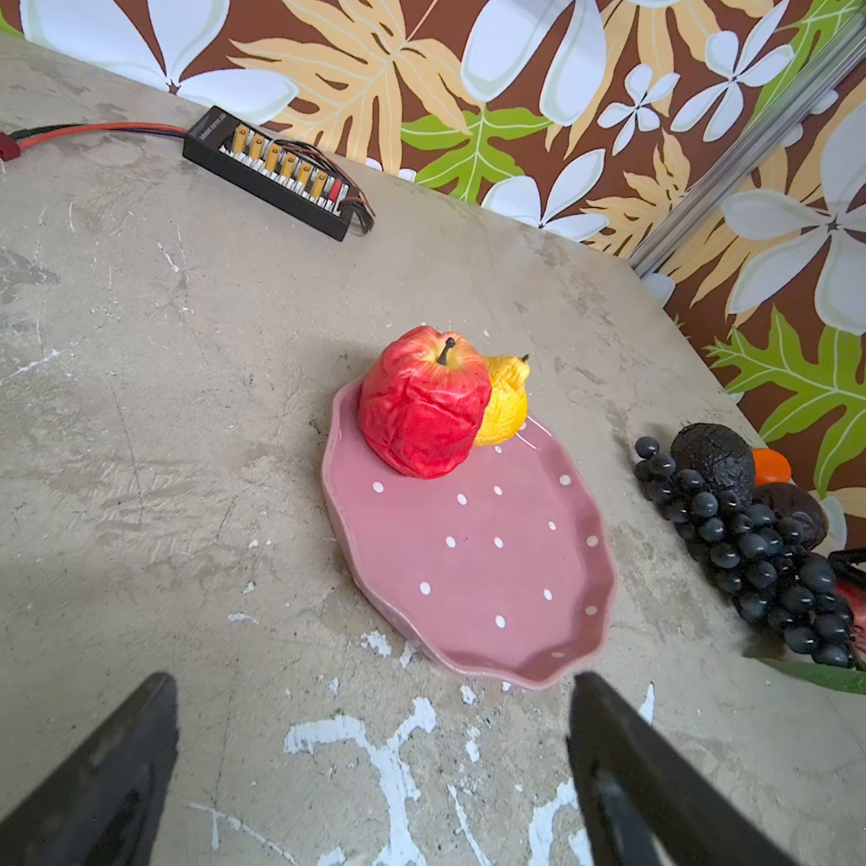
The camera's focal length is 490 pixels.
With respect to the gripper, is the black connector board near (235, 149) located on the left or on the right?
left
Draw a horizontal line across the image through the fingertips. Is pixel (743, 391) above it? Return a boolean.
true
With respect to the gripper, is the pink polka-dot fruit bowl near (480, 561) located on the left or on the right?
right
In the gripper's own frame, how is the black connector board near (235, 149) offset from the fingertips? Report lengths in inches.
4.4 to the left; 3.9 up; 15.2 forward
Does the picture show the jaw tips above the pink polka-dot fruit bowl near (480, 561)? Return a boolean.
false
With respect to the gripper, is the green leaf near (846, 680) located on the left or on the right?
right
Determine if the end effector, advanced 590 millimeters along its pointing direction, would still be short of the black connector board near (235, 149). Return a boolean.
false
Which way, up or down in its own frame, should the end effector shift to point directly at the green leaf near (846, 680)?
down
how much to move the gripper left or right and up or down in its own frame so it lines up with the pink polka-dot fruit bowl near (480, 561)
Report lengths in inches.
2.4 to the right; 3.9 down
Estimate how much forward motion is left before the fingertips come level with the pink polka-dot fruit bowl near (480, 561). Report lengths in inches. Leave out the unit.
5.9
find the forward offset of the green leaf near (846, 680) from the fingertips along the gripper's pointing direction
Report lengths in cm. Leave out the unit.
15.4
